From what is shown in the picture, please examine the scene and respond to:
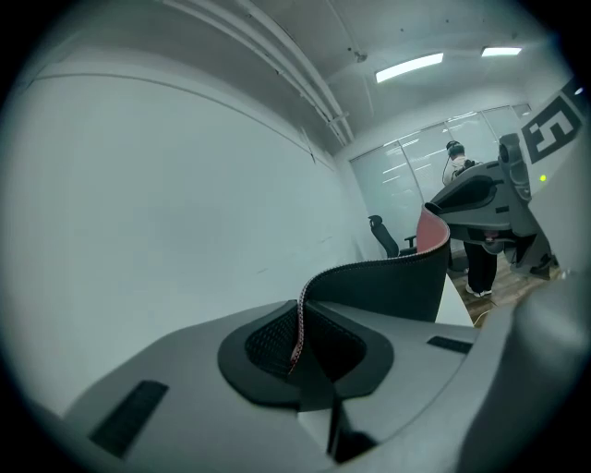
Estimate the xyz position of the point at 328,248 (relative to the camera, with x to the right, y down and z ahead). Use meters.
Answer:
(0.289, 0.138, 1.275)

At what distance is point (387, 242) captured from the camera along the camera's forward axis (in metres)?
1.86

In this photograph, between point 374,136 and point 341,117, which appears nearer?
point 341,117

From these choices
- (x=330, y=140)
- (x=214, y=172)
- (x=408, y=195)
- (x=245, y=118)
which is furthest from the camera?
(x=330, y=140)

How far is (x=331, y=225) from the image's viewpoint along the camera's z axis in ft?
4.94

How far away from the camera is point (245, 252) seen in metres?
0.58

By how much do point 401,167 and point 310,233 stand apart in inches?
103.80

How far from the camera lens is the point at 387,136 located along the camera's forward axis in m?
2.22

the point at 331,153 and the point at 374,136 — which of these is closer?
the point at 374,136

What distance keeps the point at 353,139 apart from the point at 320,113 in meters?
1.28

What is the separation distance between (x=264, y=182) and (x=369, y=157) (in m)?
2.77

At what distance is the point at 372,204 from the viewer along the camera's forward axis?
266.4 cm

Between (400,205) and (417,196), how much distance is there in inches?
15.71

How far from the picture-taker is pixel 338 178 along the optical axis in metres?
2.55

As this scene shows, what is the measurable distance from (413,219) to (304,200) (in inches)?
96.39

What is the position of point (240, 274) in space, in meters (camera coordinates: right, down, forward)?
(-0.230, 0.165, 0.530)

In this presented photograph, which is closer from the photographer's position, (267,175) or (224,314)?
(224,314)

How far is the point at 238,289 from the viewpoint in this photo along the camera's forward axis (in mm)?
503

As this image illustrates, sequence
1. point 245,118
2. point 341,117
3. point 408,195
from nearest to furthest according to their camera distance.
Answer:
point 245,118 < point 341,117 < point 408,195

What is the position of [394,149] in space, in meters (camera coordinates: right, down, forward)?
(1.976, -1.727, 2.225)

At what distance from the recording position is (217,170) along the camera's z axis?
0.56 m

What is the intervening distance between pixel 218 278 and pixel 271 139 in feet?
3.68

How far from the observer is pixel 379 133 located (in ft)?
7.50
